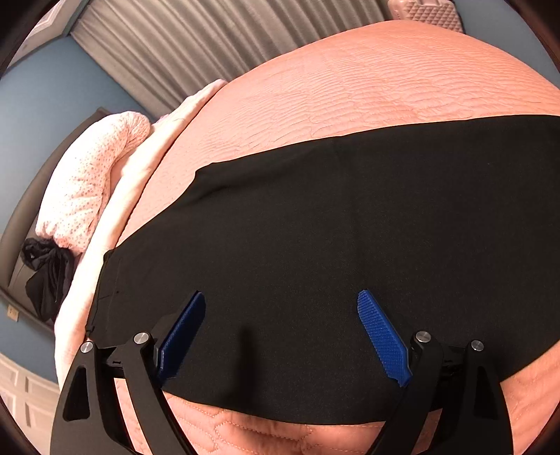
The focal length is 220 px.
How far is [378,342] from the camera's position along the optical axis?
0.084m

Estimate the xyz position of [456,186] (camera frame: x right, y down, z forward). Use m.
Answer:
(0.138, -0.042, 0.127)

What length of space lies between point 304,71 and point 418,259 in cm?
59.6

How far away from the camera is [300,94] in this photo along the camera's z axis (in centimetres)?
37.2

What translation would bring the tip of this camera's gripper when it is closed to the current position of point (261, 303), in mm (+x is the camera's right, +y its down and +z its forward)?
(-15, 12, 25)

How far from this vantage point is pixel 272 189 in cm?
21.4

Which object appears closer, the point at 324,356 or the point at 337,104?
the point at 324,356

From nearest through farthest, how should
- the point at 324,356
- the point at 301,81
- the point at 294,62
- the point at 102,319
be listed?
1. the point at 324,356
2. the point at 102,319
3. the point at 301,81
4. the point at 294,62

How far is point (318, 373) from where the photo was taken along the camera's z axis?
113mm

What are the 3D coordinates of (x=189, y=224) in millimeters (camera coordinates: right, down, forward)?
(-114, -20, 252)

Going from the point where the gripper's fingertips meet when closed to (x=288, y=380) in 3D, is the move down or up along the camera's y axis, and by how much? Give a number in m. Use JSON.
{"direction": "down", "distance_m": 0.055}

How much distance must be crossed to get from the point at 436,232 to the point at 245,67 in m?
1.734

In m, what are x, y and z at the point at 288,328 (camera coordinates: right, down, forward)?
(0.004, 0.059, 0.138)

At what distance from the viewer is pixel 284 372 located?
122 mm

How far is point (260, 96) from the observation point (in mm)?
488

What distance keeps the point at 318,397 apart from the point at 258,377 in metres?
0.044

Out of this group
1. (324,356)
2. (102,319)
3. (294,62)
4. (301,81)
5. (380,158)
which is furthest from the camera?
(294,62)

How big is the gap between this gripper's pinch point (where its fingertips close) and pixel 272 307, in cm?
2.5

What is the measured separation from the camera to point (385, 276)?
12.6 cm

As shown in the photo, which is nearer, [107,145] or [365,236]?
[365,236]

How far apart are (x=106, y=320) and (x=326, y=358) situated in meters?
0.336

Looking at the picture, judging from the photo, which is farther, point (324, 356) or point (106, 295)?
point (106, 295)

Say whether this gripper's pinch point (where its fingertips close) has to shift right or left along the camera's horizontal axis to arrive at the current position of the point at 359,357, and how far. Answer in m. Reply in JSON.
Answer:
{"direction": "right", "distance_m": 0.046}

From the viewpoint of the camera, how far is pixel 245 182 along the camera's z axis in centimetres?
23.6

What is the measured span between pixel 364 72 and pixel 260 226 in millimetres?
399

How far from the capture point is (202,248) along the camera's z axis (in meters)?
0.217

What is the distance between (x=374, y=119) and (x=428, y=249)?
0.622 feet
